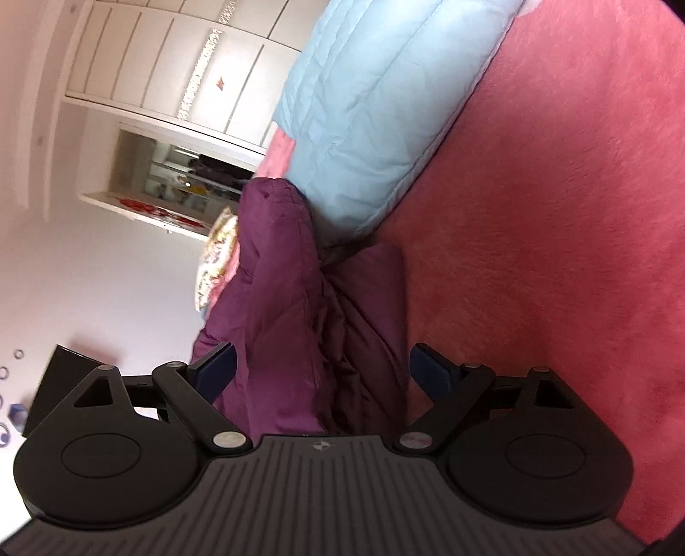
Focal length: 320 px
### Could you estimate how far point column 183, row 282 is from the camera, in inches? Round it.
108 inches, roughly.

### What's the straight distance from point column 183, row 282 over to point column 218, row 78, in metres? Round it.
Looks like 1.83 metres.

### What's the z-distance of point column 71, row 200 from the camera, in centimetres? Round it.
Estimated at 252 centimetres.

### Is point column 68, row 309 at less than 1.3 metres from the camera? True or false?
False

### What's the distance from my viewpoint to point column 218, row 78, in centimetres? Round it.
180 centimetres.

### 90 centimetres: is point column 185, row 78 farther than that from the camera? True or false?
True

